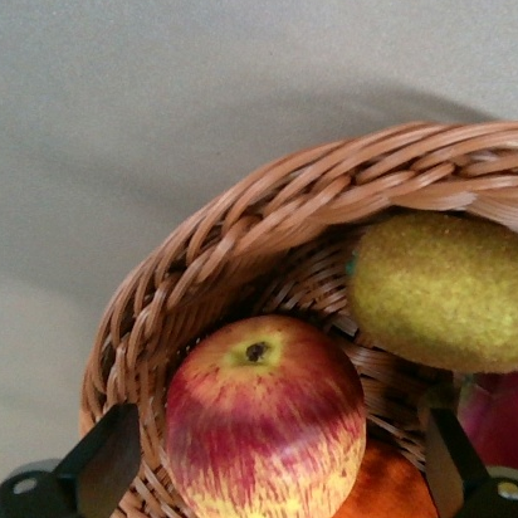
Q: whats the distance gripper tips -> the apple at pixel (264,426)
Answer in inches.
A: 1.0 inches
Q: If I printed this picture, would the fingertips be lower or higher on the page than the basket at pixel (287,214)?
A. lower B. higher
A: A
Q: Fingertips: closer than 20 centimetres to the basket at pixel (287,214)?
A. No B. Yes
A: B
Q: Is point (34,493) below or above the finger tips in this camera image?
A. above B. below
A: B
